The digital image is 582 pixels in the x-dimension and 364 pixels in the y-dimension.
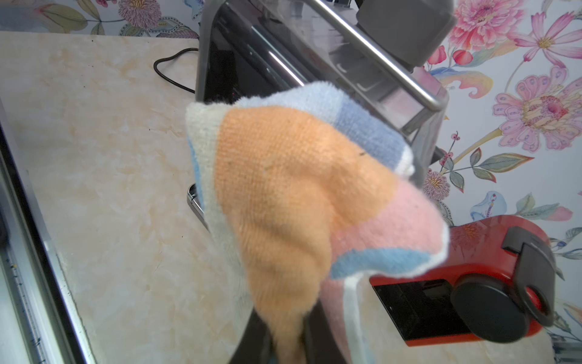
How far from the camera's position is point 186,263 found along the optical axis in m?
0.280

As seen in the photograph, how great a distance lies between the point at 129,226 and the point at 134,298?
8.6 cm

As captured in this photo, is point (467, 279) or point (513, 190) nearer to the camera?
point (467, 279)

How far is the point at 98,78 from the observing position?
1.230 feet

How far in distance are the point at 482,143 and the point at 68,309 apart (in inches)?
31.24

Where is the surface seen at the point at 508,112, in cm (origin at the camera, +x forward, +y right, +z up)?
(45.1, 49.8, 12.8)

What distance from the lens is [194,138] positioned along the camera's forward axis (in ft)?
0.230

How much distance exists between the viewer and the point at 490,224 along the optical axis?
1.096ft

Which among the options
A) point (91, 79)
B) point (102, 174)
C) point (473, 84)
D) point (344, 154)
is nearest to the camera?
point (344, 154)

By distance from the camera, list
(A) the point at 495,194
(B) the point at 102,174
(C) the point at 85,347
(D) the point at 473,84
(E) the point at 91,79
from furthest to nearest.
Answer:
(A) the point at 495,194 → (D) the point at 473,84 → (E) the point at 91,79 → (B) the point at 102,174 → (C) the point at 85,347

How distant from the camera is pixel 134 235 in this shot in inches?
10.69

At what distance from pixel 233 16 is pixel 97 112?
0.346m

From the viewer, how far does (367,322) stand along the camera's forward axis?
33.8 cm

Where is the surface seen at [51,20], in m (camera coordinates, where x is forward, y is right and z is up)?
(0.409, -0.472, 0.290)

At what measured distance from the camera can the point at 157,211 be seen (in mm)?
299

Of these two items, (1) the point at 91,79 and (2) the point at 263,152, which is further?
(1) the point at 91,79

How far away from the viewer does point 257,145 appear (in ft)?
0.209

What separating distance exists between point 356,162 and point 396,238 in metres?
0.025

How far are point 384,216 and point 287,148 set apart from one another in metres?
0.035

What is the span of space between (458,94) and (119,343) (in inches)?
29.52

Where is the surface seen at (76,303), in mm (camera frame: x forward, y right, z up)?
(220, -225, -131)

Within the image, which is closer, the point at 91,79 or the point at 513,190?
the point at 91,79

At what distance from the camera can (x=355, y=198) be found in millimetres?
63
